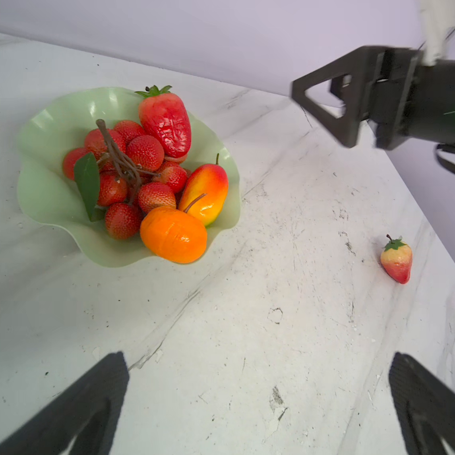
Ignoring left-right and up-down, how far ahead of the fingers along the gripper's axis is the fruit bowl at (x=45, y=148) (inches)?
8.4 in

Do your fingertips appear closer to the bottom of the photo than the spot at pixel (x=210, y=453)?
no

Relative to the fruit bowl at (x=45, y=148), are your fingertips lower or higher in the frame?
lower

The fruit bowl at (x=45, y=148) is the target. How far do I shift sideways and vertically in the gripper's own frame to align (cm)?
21.5 cm to the left, 2.4 cm up

